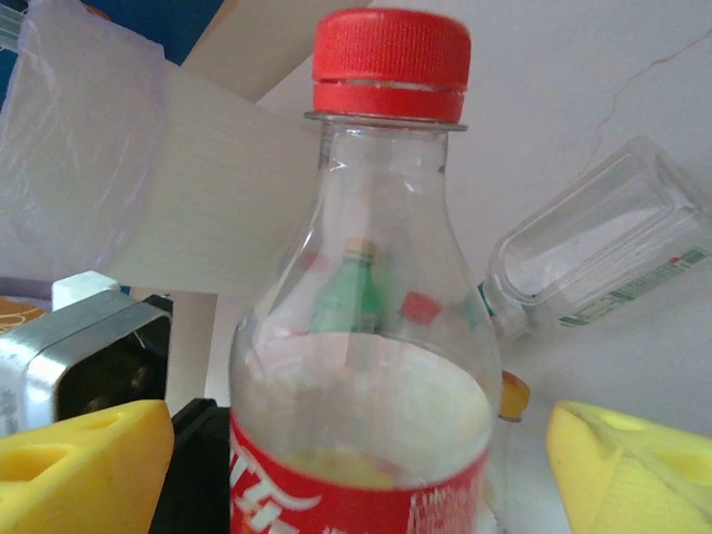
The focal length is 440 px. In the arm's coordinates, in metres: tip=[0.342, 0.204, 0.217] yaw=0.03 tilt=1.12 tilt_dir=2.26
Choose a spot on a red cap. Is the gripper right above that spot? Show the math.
Red cap: pixel (389, 61)
Where the gripper would land: (681, 418)
Offset right in the picture ≈ 0.031 m (measured parallel to the ground, though from here the point appears left of the landing spot)
Offset up in the picture ≈ 0.062 m
Picture right, in the arm's axes = (cos(yaw), sin(yaw)) = (cos(0.03), sin(0.03)) = (1.000, 0.030)
Picture up, in the arm's axes = (-sin(yaw), cos(yaw)) = (-0.030, 1.000)
Move = offset right × picture right + offset up × picture up = 0.031 × (1.000, 0.030) + 0.062 × (-0.030, 1.000) = (0.029, 0.063) m
Goal = tip + move = (0.342, 0.204) + (0.029, 0.063) = (0.371, 0.267) m
Length of the move = √(0.029² + 0.063²) = 0.069 m
Lined up (within 0.02 m)? 0.069 ≥ 0.02, so no
